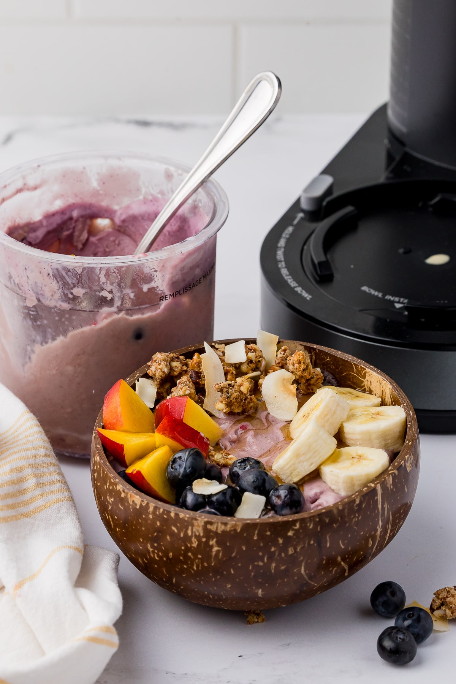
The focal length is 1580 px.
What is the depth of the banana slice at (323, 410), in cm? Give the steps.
Opposite edges: (334, 390), (292, 438)
Physical span ≈ 2.8 cm
Span in pixels = √((334 - 292)² + (438 - 390)²) = 64 px
Distance from the camera = focal length · physical span / span in pixels = 1580 · 2.8 / 64 = 69.1 cm
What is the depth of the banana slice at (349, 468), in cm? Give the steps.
Opposite edges: (332, 489), (383, 450)
Physical span ≈ 2.7 cm
Span in pixels = √((383 - 332)² + (489 - 450)²) = 64 px
Distance from the camera = focal length · physical span / span in pixels = 1580 · 2.7 / 64 = 66.7 cm
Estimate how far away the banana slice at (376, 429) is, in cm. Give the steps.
Opposite edges: (339, 428), (405, 428)
Physical span ≈ 2.9 cm
Span in pixels = 405 - 339 = 66 px
Distance from the camera = focal length · physical span / span in pixels = 1580 · 2.9 / 66 = 69.4 cm
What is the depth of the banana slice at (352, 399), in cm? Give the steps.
Opposite edges: (318, 388), (378, 406)
Physical span ≈ 2.8 cm
Span in pixels = √((378 - 318)² + (406 - 388)²) = 63 px
Distance from the camera = focal length · physical span / span in pixels = 1580 · 2.8 / 63 = 70.2 cm
